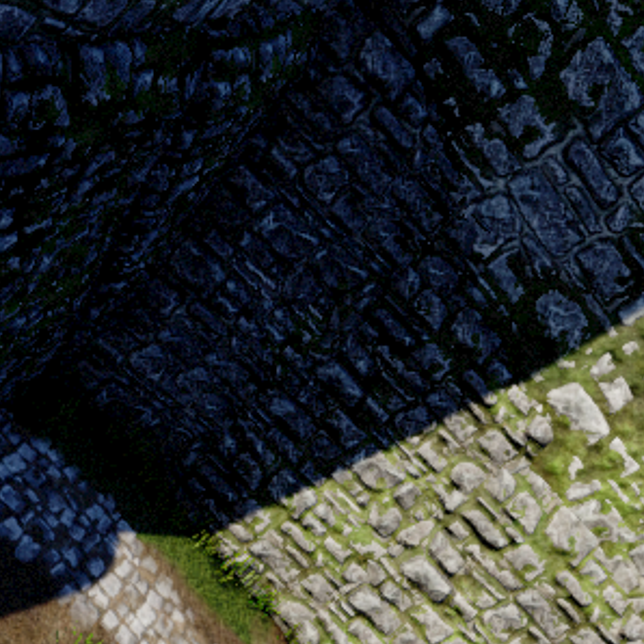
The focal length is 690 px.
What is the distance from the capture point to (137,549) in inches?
380

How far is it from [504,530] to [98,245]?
785cm

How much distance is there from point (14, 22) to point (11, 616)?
20.1ft

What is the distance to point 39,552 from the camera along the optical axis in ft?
26.7

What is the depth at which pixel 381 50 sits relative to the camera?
10167 millimetres

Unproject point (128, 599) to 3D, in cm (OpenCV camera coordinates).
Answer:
(-267, 383, 889)

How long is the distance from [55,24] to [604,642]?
1212cm

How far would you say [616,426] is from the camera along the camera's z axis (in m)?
11.2

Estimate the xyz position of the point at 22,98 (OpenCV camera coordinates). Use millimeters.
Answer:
(-2110, -1539, 4865)

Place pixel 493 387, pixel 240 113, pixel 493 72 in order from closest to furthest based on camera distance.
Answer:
pixel 240 113 → pixel 493 72 → pixel 493 387

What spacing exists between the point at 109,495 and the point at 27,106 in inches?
257

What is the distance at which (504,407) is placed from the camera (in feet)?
36.6

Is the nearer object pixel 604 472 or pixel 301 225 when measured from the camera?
pixel 301 225

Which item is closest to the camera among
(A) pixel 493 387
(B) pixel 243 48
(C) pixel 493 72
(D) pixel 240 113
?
(B) pixel 243 48

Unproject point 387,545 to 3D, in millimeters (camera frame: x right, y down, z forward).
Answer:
(1091, 3840, 11548)

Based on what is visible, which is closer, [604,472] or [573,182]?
[573,182]

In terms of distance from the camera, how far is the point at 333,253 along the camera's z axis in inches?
426

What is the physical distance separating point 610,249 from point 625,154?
4.19ft

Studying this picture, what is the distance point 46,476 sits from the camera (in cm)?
908

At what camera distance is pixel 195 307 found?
10596mm

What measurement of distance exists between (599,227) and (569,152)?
1.15 meters

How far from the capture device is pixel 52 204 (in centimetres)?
625

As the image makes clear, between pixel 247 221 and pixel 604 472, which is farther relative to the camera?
pixel 604 472
